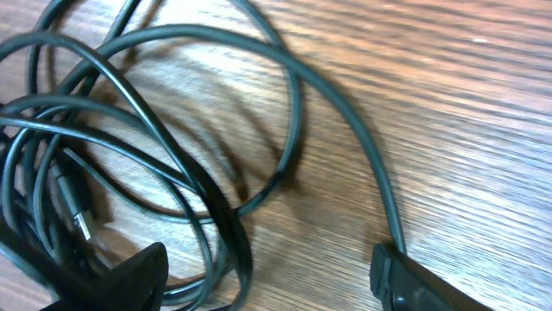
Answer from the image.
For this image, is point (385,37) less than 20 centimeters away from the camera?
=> yes
